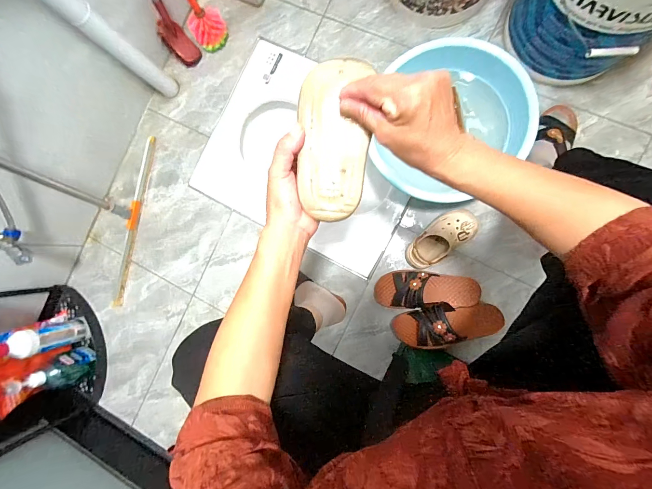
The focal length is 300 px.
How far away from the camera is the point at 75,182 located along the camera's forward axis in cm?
74.3

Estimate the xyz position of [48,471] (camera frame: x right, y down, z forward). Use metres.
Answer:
(-0.597, 0.489, 0.642)

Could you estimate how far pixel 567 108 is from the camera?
25.63 inches

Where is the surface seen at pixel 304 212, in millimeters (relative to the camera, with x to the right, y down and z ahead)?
(-24, -34, 326)

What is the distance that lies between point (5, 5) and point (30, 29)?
0.04 meters

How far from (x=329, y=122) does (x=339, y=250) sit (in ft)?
1.53

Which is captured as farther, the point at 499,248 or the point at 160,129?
the point at 160,129

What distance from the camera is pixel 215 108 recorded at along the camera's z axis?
81.0cm

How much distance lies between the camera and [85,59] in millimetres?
675

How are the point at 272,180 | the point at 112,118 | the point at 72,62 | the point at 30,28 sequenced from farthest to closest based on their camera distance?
1. the point at 112,118
2. the point at 72,62
3. the point at 30,28
4. the point at 272,180

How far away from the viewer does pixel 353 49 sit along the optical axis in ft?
2.40

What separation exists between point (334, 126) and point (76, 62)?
72.8 cm

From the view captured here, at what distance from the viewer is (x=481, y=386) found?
357 millimetres

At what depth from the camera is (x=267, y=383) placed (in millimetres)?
300

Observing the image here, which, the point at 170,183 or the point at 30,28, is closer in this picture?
the point at 30,28

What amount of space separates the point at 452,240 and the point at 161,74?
2.742ft

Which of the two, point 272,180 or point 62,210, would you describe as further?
point 62,210

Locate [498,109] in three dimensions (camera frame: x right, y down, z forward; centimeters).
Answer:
(36.8, -28.8, 63.7)

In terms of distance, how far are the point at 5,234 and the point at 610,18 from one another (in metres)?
1.19

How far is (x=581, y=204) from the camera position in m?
0.25

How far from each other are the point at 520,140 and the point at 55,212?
1112 mm

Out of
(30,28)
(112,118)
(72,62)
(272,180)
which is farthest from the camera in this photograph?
(112,118)

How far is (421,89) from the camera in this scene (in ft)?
0.77
